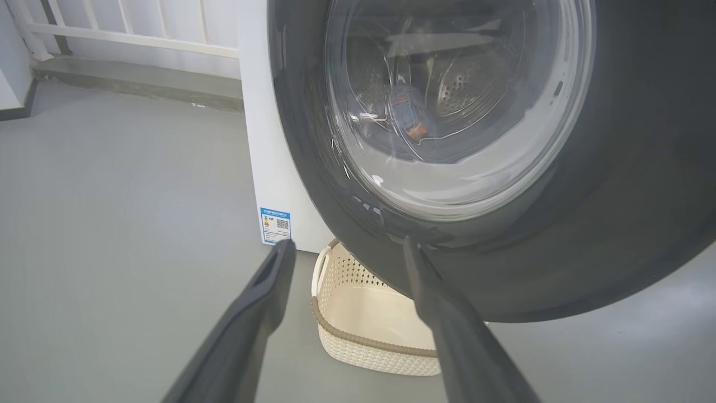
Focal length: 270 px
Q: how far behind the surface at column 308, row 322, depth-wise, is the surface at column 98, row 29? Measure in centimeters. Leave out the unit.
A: 63.5
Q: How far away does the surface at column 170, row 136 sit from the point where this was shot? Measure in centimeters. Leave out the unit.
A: 104.8
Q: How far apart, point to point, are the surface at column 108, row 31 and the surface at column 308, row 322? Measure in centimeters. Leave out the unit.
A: 166.7
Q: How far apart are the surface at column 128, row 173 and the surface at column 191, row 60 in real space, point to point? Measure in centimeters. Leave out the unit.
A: 81.6
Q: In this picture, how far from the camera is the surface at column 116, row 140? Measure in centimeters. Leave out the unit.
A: 97.1
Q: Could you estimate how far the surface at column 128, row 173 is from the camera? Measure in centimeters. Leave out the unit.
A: 83.4
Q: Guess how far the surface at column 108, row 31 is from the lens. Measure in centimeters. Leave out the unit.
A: 119.6
